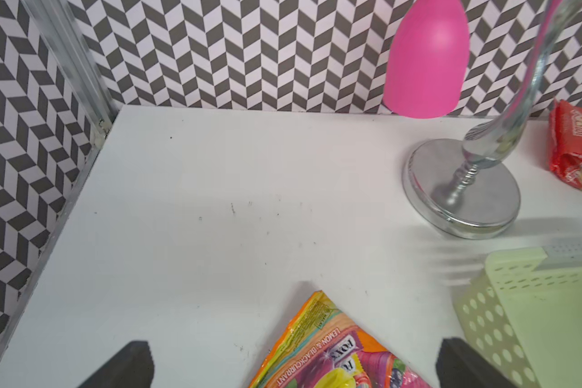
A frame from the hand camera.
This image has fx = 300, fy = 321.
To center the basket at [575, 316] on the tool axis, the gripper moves 12.5 in right and 7.3 in down.
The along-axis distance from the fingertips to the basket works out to 6.5 in.
